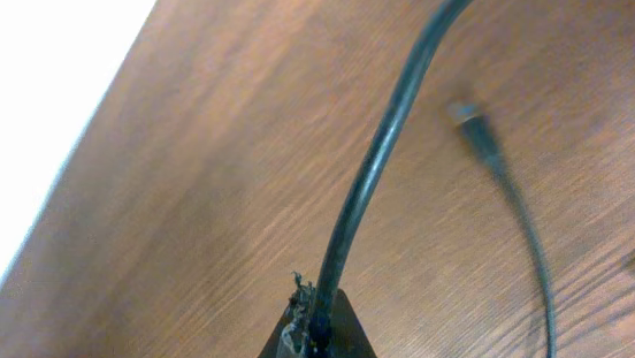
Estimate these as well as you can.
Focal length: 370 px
Along the camera's viewing axis, point [538, 269] is 20.8 centimetres out.
The distance from the camera to point [559, 330] comes out to 20.5 centimetres.
From the viewpoint of this photo, point [236, 111] is 30.4 centimetres away.
From point [559, 330] to point [510, 120] it is 12.2 centimetres.
The photo places point [252, 210] at a depth of 30.2 centimetres.
Point [510, 120] sits 21.1 centimetres from the camera.
Of point [12, 32] and point [168, 340], the camera is closer to point [12, 32].
